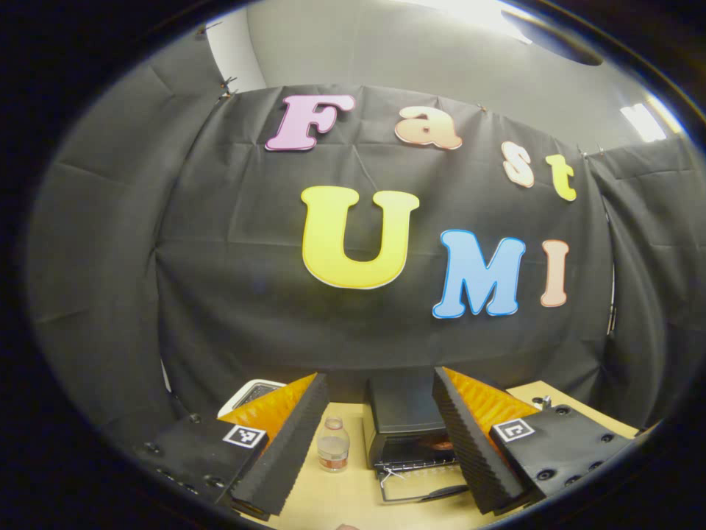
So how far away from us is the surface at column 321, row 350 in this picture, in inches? Its depth is about 26.0 in.
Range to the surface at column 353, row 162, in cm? Estimated at 70.0 cm.
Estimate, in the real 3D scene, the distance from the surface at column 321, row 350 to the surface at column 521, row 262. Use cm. They're about 78.2 cm apart.
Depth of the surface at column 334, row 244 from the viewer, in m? 0.669 m from the camera.
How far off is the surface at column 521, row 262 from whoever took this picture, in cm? About 71.5 cm from the camera.
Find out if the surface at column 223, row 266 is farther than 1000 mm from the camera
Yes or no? no
